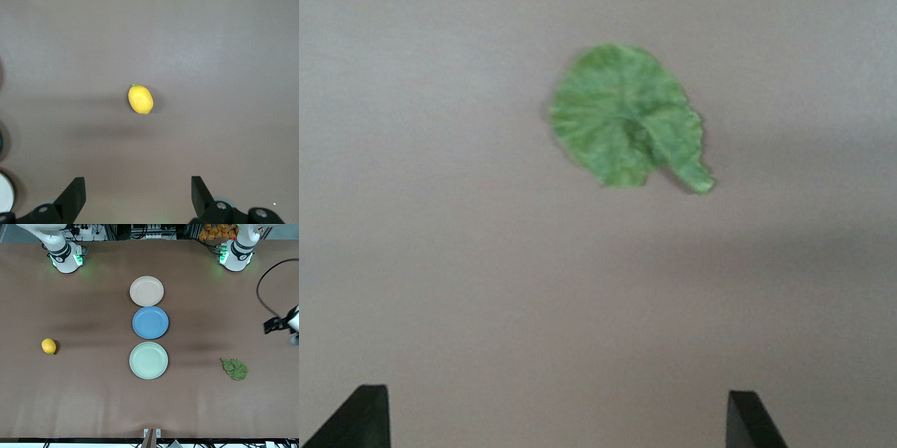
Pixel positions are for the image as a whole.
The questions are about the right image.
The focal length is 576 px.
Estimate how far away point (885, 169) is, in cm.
47.3
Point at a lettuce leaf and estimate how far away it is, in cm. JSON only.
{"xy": [628, 117], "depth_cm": 46.2}
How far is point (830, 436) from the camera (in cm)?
51.0
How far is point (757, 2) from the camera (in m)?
0.455
